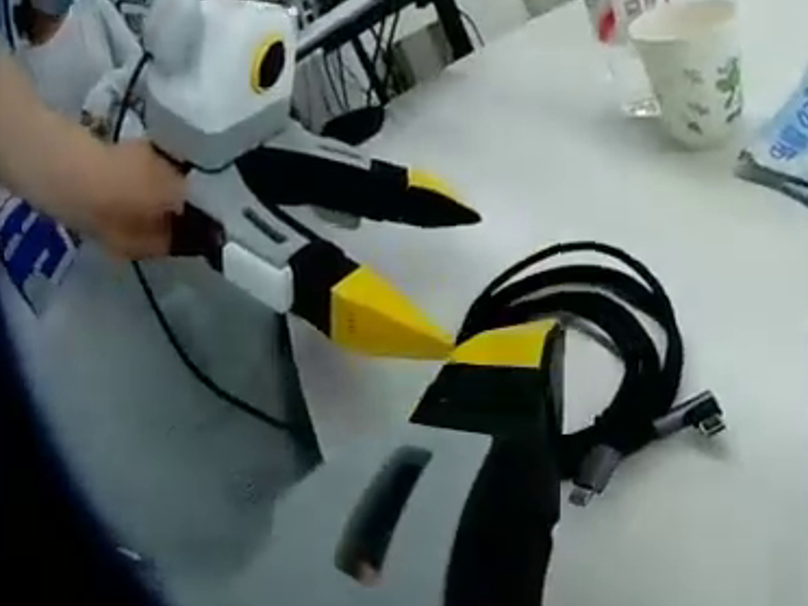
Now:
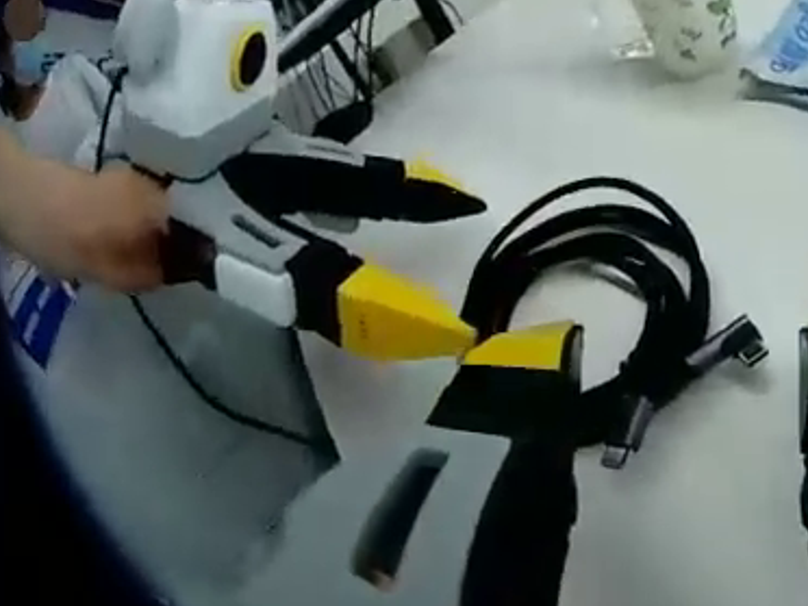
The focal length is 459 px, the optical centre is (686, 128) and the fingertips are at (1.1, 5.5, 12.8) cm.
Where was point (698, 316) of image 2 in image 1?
[669, 383]
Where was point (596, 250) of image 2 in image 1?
[579, 307]
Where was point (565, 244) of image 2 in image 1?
[553, 296]
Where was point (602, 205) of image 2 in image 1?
[590, 265]
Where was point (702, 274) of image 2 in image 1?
[678, 345]
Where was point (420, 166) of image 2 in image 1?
[423, 175]
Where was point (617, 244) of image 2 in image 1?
[600, 303]
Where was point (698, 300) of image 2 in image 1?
[671, 369]
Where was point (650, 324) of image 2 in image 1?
[626, 385]
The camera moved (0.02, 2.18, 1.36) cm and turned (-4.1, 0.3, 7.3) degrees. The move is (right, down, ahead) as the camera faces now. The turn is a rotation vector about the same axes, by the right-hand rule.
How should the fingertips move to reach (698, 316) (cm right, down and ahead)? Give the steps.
In image 1: (669, 383)
Lens distortion: too large to triangulate
Depth: about 14.1 cm
Right of the camera: about 0.4 cm
Down from the camera: about 6.1 cm
Offset = (right, down, depth) - fingertips = (0.4, 6.1, 14.1) - (1.1, 5.5, 12.8) = (-0.7, 0.6, 1.3) cm
Is that point where the fingertips would close? maybe
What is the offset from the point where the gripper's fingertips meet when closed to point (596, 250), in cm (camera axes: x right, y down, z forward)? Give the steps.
In image 1: (579, 307)
Lens distortion: too large to triangulate
Depth: about 18.2 cm
Right of the camera: about -3.7 cm
Down from the camera: about 5.0 cm
Offset = (right, down, depth) - fingertips = (-3.7, 5.0, 18.2) - (1.1, 5.5, 12.8) = (-4.8, -0.5, 5.4) cm
Is that point where the fingertips would close? no
